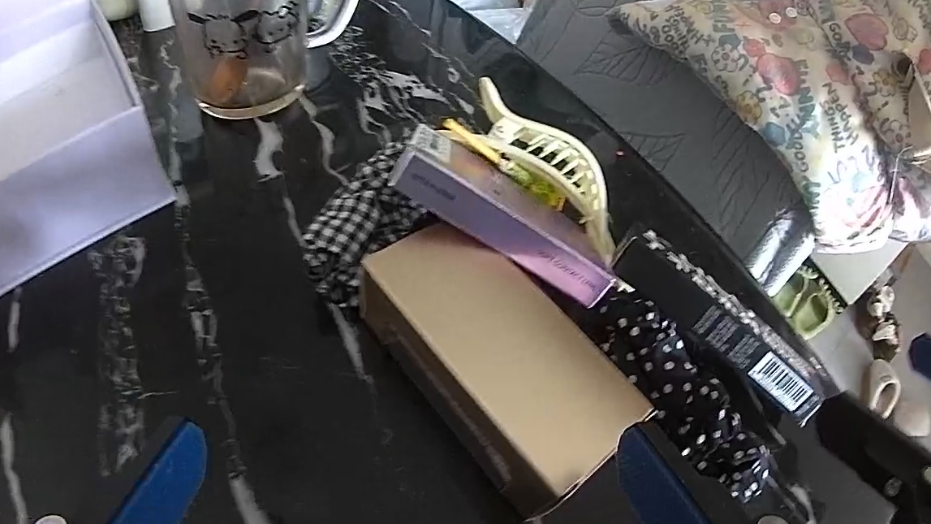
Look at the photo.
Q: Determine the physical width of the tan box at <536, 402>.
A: 0.052 m or so.
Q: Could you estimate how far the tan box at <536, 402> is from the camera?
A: 0.138 m, roughly.
